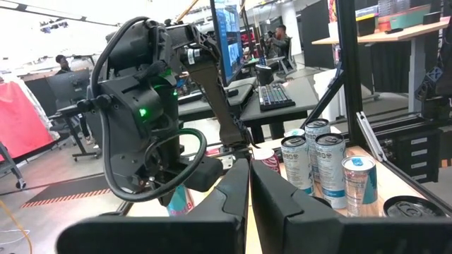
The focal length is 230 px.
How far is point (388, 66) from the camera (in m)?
3.09
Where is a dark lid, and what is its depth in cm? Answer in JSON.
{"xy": [402, 205], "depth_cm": 26.4}
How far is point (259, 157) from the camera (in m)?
0.53
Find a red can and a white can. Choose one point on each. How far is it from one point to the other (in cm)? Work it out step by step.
Red can: pixel (264, 154), depth ~ 53.6 cm
White can: pixel (294, 144), depth ~ 47.8 cm
Offset across the image ~ 5.9 cm
Depth offset = 53.6 - 47.8 = 5.8 cm
Distance = sqrt(offset across the image**2 + depth offset**2) = sqrt(5.9**2 + 5.8**2) = 8.3 cm
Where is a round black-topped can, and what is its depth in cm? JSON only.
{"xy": [318, 123], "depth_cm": 54.8}
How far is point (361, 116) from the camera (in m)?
0.66
